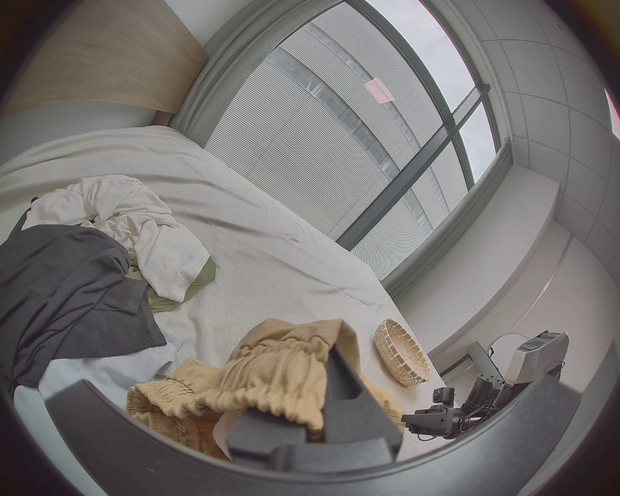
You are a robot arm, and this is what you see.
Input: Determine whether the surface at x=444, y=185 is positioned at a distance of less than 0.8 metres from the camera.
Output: nope
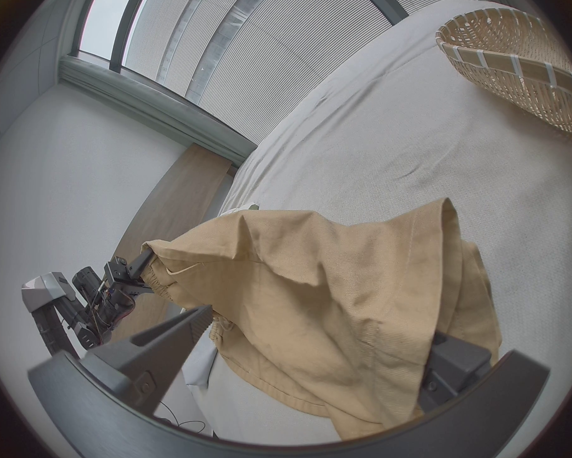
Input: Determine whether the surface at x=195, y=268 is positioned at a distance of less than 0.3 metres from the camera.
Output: yep
